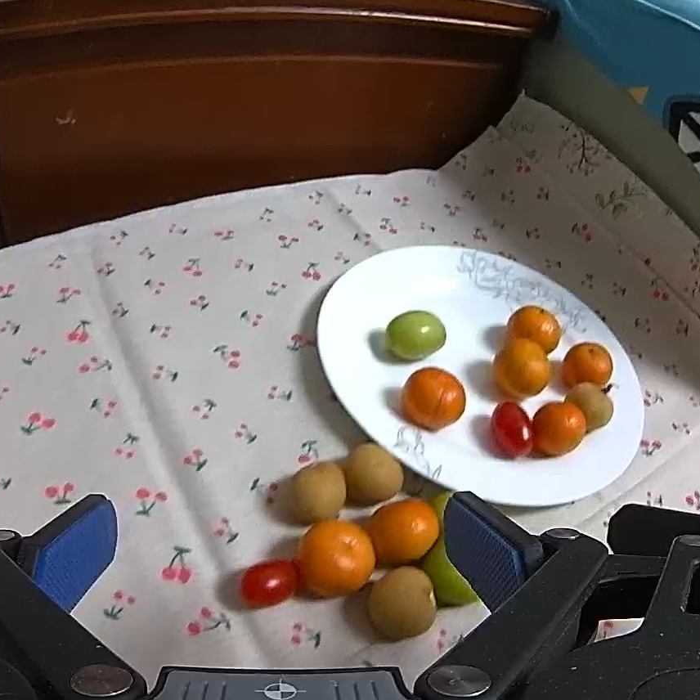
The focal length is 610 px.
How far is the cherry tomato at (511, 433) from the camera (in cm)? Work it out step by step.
Actual size ≈ 2.9 cm
Edges: (511, 402), (511, 458)
Size in pixels = 458 - 402 = 56 px
Distance from the camera = focal length × actual size / size in pixels = 610 × 2.9 / 56 = 31.6 cm
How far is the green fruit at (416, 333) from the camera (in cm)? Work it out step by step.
Actual size ≈ 3.5 cm
Edges: (387, 348), (442, 321)
Size in pixels = √((442 - 387)² + (348 - 321)²) = 61 px
Distance from the camera = focal length × actual size / size in pixels = 610 × 3.5 / 61 = 35.0 cm
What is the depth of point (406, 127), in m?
0.488
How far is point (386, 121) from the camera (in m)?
0.479
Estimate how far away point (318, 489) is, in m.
0.262
